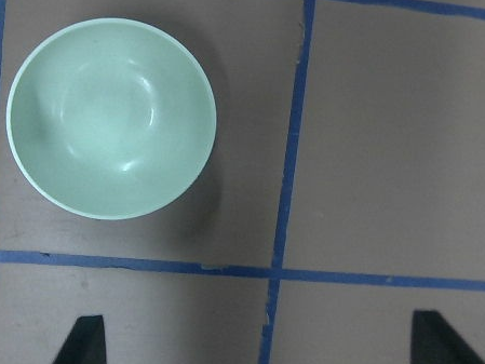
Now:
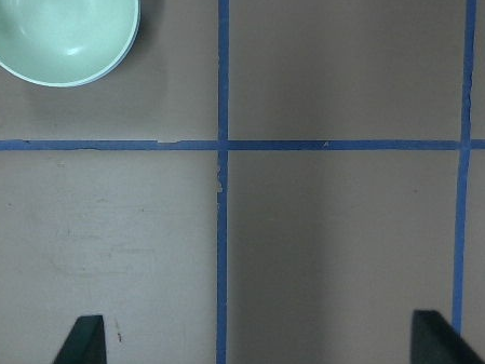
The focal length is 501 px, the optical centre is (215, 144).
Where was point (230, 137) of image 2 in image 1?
[285, 265]
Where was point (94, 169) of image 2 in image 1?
[124, 291]
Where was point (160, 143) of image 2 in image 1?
[204, 266]
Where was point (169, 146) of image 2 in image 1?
[214, 270]
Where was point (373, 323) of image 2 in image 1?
out of view
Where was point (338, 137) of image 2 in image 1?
[402, 274]
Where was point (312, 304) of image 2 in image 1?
out of view
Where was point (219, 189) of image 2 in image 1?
[266, 322]
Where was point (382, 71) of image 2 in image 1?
[458, 206]
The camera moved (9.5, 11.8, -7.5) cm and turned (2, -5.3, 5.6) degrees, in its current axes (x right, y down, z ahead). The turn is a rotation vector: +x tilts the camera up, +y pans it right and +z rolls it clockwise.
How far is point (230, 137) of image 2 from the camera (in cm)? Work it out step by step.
In image 1: (285, 265)
Lens distortion: small
With the camera's turn undone = (285, 265) rotated by (-2, 5.3, -5.6) degrees = (347, 276)
Parallax in y = 276 - 137 = 139 px
Pixels from centre = 276 - 144 = 132 px
Depth = (focal length * move down - pixels from centre * move ahead) / parallax = (501 * 11.8 - 132 * (-7.5)) / 139 = (5911.8 - (-990)) / 139 = 6901.8 / 139 = 49.7 cm
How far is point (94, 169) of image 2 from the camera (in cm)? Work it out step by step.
In image 1: (124, 291)
Lens distortion: small
With the camera's turn undone = (124, 291) rotated by (-2, 5.3, -5.6) degrees = (186, 314)
Parallax in y = 314 - 169 = 145 px
Pixels from centre = 314 - 144 = 170 px
Depth = (focal length * move down - pixels from centre * move ahead) / parallax = (501 * 11.8 - 170 * (-7.5)) / 145 = (5911.8 - (-1275)) / 145 = 7186.8 / 145 = 49.6 cm
